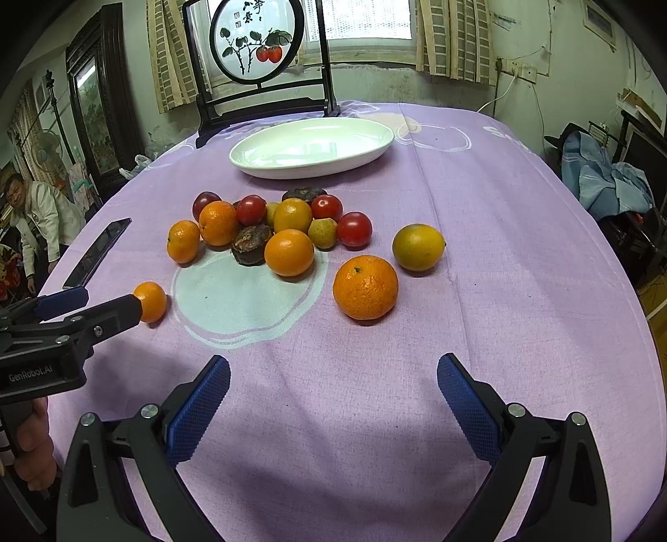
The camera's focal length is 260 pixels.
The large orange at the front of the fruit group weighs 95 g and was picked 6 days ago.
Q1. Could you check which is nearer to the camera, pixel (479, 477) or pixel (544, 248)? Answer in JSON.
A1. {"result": "pixel (479, 477)"}

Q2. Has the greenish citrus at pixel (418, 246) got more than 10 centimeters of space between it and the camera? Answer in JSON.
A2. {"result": true}

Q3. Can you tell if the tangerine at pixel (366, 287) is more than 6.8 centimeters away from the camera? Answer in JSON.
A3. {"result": true}

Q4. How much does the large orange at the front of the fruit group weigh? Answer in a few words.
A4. 95 g

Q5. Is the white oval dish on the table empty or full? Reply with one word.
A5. Empty

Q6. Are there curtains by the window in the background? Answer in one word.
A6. Yes

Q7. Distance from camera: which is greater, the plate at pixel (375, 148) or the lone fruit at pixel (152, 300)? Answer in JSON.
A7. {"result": "plate"}

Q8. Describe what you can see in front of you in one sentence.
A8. A table with a pale purple cloth holds a cluster of assorted round fruits, a white oval dish, a black phone and a decorative framed stand, with black gripper jaws in the foreground and a cluttered room behind.

